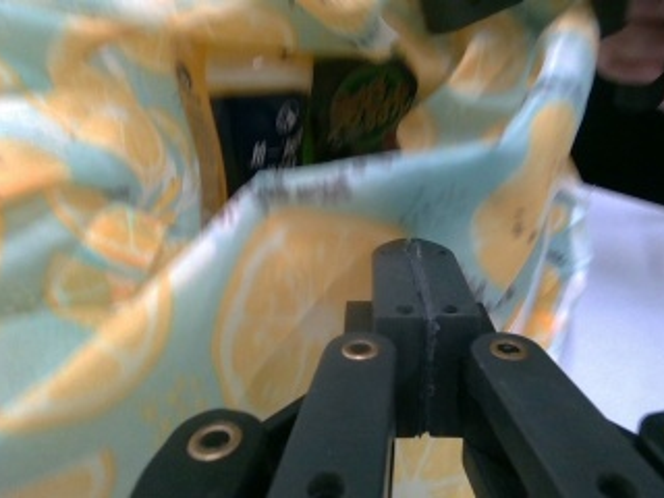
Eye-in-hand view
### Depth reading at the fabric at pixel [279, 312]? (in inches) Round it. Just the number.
4

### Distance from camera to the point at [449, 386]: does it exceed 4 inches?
No.

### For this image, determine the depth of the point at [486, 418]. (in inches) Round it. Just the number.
3

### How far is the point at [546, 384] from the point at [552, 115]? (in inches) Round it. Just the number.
3

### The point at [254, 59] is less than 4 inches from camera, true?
No.

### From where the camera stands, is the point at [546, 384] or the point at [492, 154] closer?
point at [546, 384]

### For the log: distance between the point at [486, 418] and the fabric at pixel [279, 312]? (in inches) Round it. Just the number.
2

